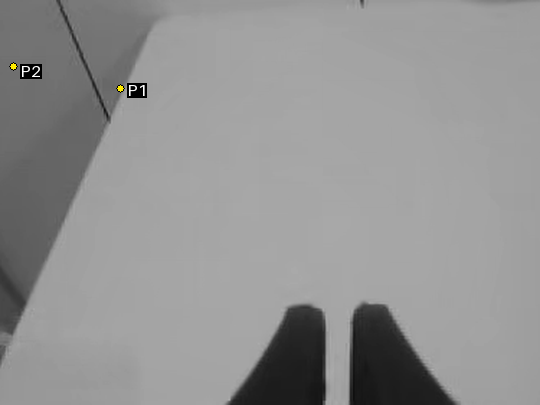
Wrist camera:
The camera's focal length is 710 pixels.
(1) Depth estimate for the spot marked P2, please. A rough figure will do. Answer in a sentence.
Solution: From where the picture was taken, the spot marked P2 is about 104 centimetres away.
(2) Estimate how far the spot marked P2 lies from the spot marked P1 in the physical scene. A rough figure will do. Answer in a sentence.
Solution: Between the spot marked P1 and the spot marked P2, the distance is 15 centimetres.
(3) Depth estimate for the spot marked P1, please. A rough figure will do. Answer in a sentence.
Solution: The picture puts the spot marked P1 at a depth of 105 centimetres.
